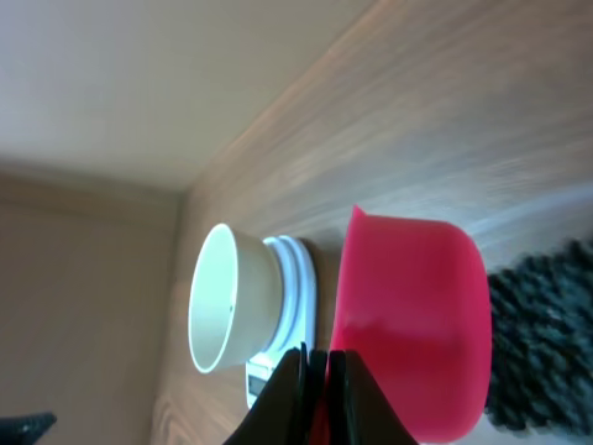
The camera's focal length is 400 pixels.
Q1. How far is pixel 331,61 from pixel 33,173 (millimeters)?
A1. About 924 mm apart.

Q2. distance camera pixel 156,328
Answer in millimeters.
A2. 1144 mm, roughly.

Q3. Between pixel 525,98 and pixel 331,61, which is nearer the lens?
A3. Should be pixel 525,98.

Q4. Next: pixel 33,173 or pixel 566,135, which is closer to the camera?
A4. Pixel 566,135.

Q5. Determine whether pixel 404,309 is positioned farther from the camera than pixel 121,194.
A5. No.

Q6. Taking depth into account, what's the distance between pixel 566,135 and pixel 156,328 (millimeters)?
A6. Estimated: 1121 mm.

